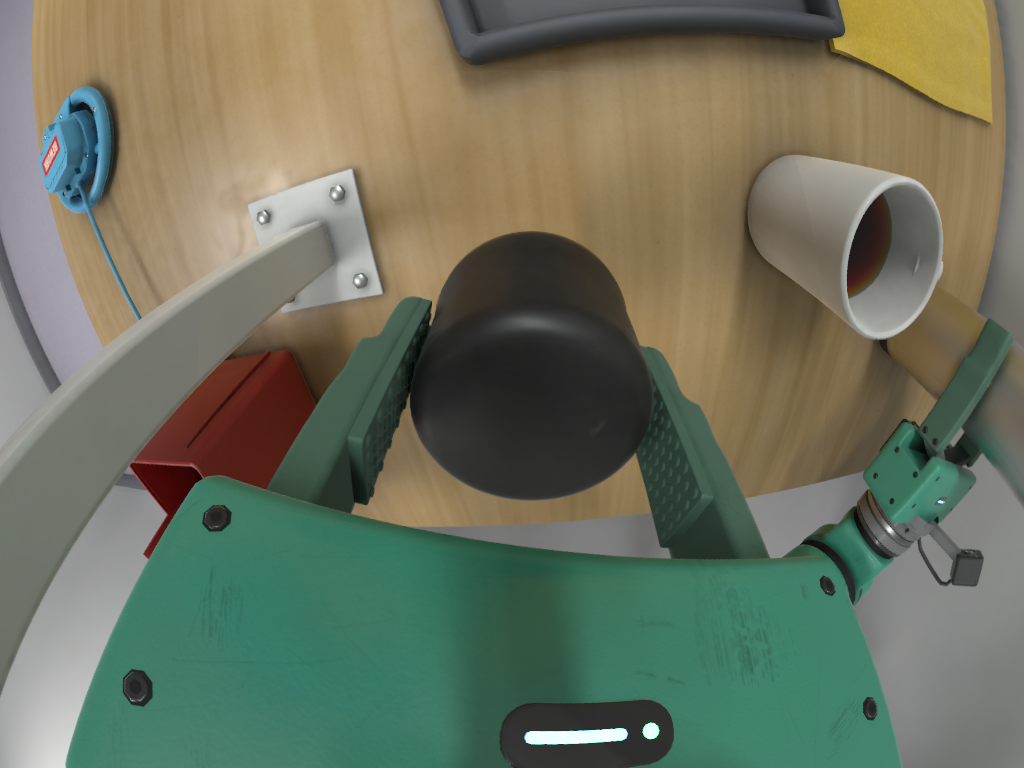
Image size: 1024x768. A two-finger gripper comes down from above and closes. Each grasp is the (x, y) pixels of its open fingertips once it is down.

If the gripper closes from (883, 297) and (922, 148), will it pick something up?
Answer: No

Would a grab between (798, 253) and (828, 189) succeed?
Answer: No

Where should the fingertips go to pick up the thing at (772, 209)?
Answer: [[793, 291], [834, 151]]

